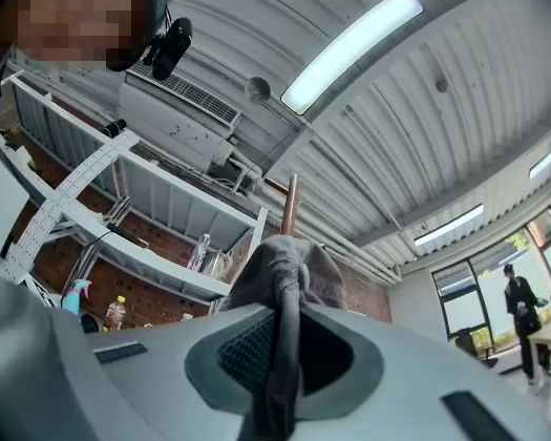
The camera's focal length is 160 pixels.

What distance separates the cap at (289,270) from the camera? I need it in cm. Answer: 10 cm
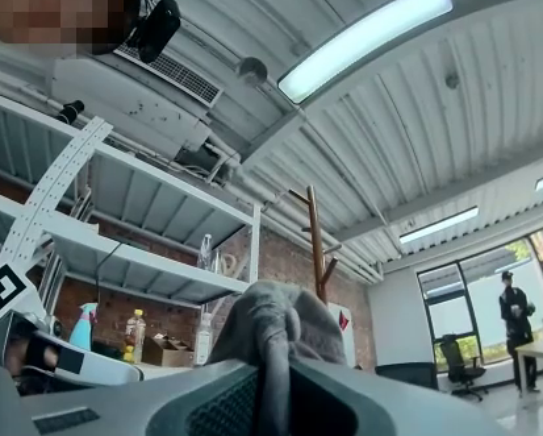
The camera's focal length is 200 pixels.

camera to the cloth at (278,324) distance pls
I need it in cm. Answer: 9 cm
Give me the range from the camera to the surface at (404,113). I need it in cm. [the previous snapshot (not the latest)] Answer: 109 cm
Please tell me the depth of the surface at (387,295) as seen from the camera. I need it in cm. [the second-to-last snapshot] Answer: 308 cm
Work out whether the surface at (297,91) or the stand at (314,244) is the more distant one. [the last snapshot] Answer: the surface at (297,91)
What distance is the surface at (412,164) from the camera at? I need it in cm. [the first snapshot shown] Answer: 143 cm
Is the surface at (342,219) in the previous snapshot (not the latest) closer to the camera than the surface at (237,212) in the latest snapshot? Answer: no
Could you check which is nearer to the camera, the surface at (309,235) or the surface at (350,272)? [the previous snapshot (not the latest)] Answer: the surface at (309,235)
